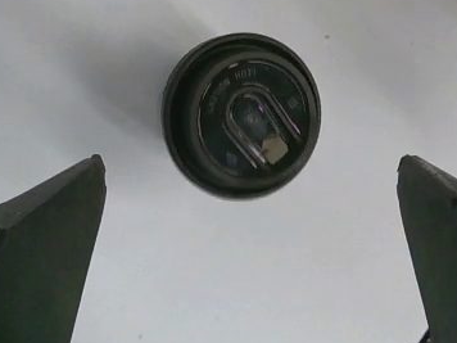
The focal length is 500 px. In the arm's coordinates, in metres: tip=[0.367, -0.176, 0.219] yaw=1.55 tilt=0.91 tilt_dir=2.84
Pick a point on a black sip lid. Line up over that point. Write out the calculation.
Black sip lid: at (240, 103)
Going straight down, the gripper lands at: (176, 138)
Gap right in the picture ≈ 0.031 m
Gap up in the picture ≈ 0.018 m
Picture right, in the arm's axes = (cos(yaw), sin(yaw)) = (cos(1.55), sin(1.55)) = (0.021, 1.000)
Picture up, in the arm's axes = (-sin(yaw), cos(yaw)) = (-1.000, 0.021)
Move = gap right × picture right + gap up × picture up = 0.031 × (0.021, 1.000) + 0.018 × (-1.000, 0.021) = (-0.017, 0.031) m
Target = tip + move = (0.367, -0.176) + (-0.017, 0.031) = (0.350, -0.145) m
Distance to move = √((-0.017)² + 0.031²) = 0.035 m
Lined up already (within 0.02 m)? 0.035 ≥ 0.02, so no
